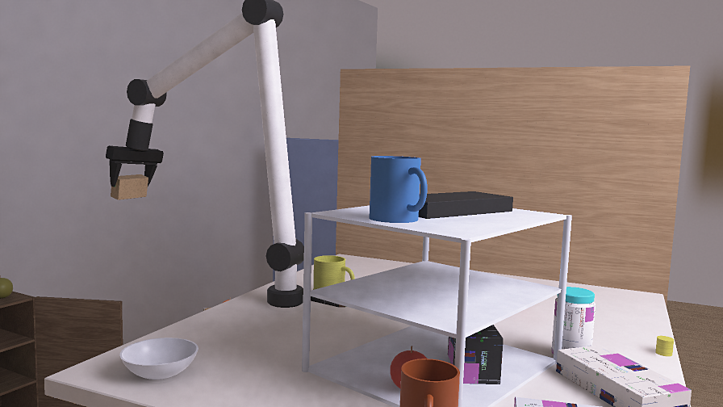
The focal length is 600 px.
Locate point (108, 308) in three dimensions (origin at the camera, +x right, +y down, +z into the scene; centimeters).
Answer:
(-85.1, 35.1, 202.0)

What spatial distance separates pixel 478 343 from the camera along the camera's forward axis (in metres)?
0.950

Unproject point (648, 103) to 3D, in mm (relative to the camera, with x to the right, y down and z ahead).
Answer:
(729, -253, 1527)

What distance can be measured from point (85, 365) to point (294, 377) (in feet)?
1.151

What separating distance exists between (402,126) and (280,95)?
0.553 meters

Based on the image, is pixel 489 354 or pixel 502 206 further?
pixel 502 206

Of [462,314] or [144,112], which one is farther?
[144,112]

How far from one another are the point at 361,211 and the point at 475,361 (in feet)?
0.991

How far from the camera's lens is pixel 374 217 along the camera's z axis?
91.1 cm

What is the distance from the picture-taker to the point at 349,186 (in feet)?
6.179

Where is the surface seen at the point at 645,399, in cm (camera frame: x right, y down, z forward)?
(40.5, 27.9, 85.5)

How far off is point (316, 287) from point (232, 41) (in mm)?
594

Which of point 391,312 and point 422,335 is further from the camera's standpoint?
point 422,335

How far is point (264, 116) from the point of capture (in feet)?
4.352

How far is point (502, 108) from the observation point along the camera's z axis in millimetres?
1672

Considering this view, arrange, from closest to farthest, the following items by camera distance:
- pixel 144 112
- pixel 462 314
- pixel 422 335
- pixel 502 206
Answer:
pixel 462 314, pixel 502 206, pixel 422 335, pixel 144 112

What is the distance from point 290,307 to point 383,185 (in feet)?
1.824

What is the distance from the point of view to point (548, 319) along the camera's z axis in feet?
4.331

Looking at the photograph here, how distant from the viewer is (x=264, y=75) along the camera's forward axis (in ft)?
4.310

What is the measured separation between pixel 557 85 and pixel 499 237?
0.444m

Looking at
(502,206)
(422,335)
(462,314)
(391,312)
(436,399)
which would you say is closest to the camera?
(436,399)

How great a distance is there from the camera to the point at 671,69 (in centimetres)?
149.8

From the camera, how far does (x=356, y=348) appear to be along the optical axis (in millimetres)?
1096
